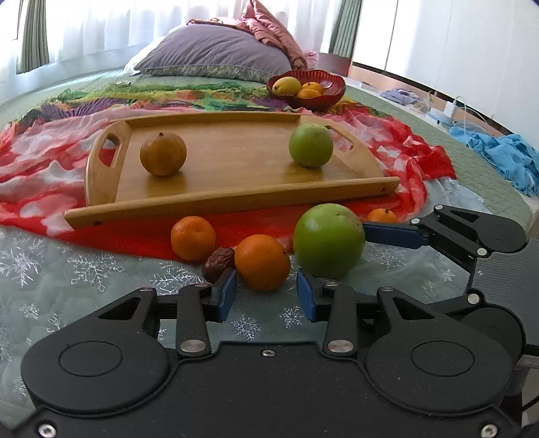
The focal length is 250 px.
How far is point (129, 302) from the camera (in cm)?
8.1
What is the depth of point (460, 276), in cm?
19.2
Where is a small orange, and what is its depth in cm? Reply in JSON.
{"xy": [261, 259], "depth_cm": 15.4}
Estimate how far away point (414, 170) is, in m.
0.34
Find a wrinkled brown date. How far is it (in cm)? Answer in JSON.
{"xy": [221, 259], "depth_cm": 16.1}
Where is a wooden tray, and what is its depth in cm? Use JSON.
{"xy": [238, 166], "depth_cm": 28.9}
